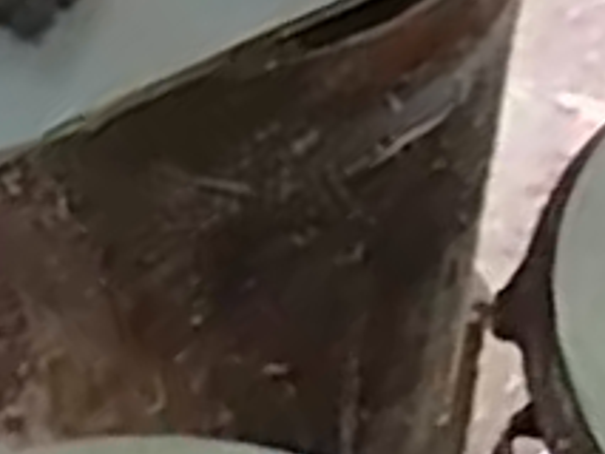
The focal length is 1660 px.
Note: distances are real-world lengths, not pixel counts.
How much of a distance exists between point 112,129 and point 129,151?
1.9 cm

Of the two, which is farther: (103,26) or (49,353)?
(49,353)

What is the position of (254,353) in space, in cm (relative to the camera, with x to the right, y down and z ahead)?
(-2.8, 7.3, 96.5)

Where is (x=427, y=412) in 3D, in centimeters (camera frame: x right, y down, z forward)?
(8.8, 13.1, 118.7)

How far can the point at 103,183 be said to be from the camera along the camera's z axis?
85.3 cm

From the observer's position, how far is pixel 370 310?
955 mm

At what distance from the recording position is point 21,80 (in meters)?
0.754

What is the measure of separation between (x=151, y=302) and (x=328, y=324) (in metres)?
0.103

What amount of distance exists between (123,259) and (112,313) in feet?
0.178

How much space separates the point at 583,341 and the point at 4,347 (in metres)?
0.446

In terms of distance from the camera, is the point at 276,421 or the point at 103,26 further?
the point at 276,421

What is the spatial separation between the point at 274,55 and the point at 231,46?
20mm

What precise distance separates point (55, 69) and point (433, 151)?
9.13 inches

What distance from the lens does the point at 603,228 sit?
79.1 centimetres

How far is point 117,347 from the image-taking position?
0.980 meters

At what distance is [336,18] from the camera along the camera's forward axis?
2.565 ft

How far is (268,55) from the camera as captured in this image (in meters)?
0.771

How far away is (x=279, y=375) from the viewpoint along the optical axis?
0.969 metres

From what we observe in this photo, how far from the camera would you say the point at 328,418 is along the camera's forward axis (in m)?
1.047

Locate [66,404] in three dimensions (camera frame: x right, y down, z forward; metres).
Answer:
(-0.150, 0.113, 1.055)
